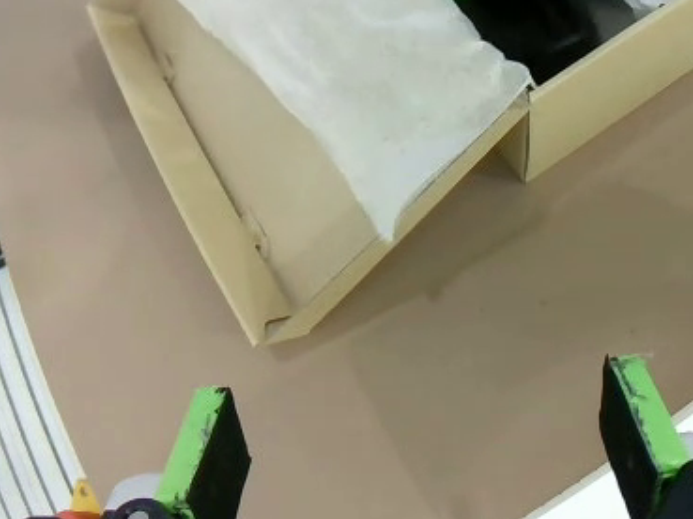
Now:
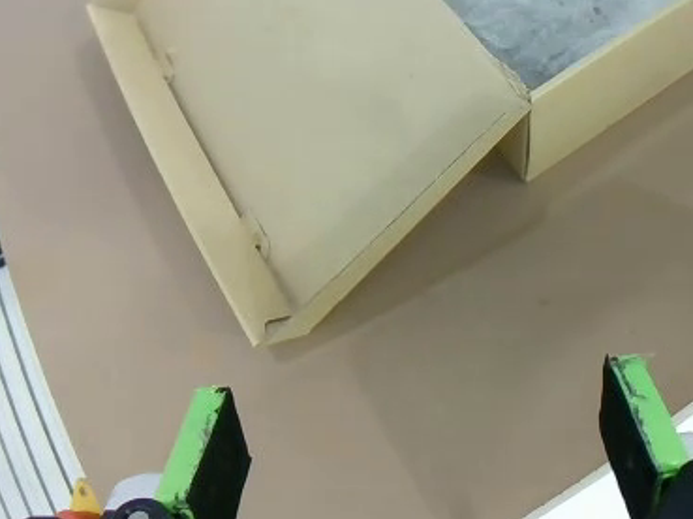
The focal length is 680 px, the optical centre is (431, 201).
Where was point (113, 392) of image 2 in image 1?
[113, 392]
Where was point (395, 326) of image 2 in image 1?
[395, 326]
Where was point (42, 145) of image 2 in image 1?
[42, 146]
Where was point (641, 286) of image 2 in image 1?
[640, 286]
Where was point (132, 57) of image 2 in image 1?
[132, 58]
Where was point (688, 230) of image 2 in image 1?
[687, 230]
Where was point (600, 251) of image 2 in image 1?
[599, 251]
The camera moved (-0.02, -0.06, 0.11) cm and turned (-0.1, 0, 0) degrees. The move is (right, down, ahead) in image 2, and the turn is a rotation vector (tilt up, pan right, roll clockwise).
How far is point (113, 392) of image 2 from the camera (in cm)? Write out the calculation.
Same point in image 1: (113, 392)
Lens distortion: too large to triangulate
Depth by eye ≈ 43.4 cm
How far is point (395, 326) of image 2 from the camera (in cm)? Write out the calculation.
Same point in image 1: (395, 326)
Lens distortion: small
With the camera's turn undone = (395, 326) rotated by (0.1, 0, 0) degrees = (395, 325)
Shift in y = 325 − 326 = -1 px, too small to triangulate
Depth by eye ≈ 43.1 cm
